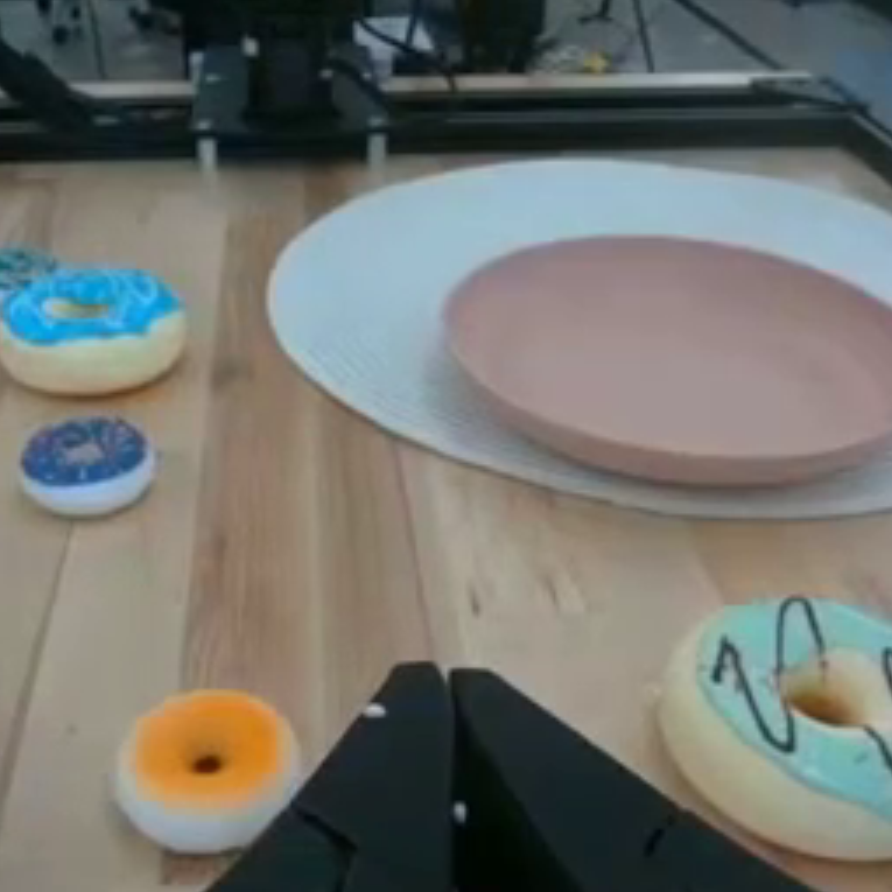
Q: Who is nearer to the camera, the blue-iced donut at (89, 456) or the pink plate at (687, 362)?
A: The blue-iced donut sits closer.
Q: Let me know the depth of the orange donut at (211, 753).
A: Roughly 30.2 cm.
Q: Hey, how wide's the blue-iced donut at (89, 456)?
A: It measures about 4.8 cm.
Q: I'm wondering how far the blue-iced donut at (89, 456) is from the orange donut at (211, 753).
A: Roughly 15.2 cm.
